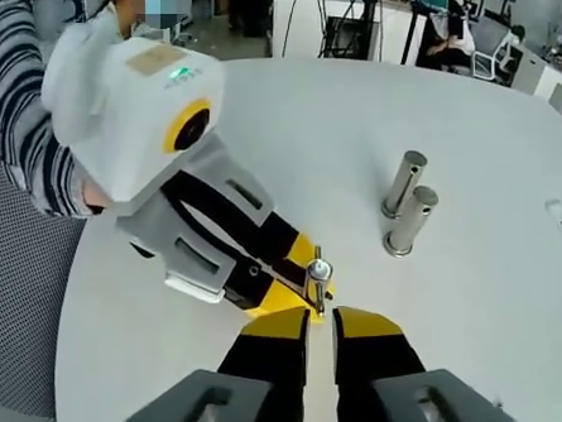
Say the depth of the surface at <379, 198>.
I'd say 0.250m.
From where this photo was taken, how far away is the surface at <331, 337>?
It's roughly 0.170m from the lens.
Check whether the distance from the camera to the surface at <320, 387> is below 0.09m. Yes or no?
no
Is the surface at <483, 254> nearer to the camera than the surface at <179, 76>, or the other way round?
Pretty sure it's the surface at <179, 76>.
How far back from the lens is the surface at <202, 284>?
Maybe 0.129m.
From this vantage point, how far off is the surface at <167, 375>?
That's 0.149m.
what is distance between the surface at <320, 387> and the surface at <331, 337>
Roughly 0.037m.
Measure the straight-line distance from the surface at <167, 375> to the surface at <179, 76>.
It comes to 0.182m.
